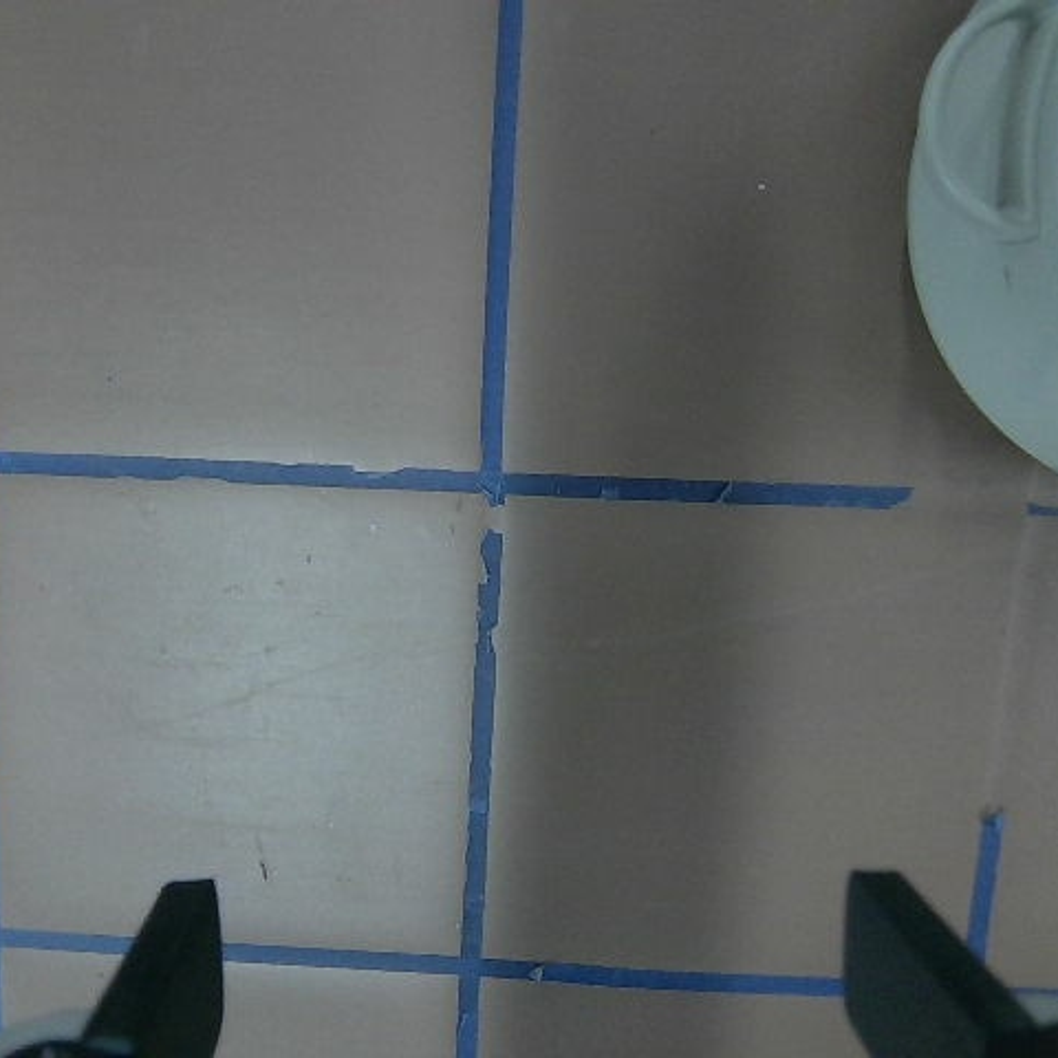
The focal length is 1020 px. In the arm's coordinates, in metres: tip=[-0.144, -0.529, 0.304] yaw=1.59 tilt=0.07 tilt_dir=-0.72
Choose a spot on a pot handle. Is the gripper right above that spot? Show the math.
Pot handle: pixel (979, 115)
Going straight down, the gripper lands at: (506, 551)
Gap right in the image ~ 0.158 m
Gap up in the image ~ 0.166 m
Image right, in the arm's axes = (cos(yaw), sin(yaw)) = (cos(1.59), sin(1.59)) = (-0.019, 1.000)
Image up, in the arm's axes = (-sin(yaw), cos(yaw)) = (-1.000, -0.019)
Move = gap right * image right + gap up * image up = 0.158 * (-0.019, 1.000) + 0.166 * (-1.000, -0.019) = (-0.169, 0.155) m
Target = tip + move = (-0.144, -0.529) + (-0.169, 0.155) = (-0.313, -0.374) m
Length of the move = sqrt((-0.169)**2 + 0.155**2) = 0.229 m
Lined up (within 0.02 m)? 0.229 >= 0.02, so no
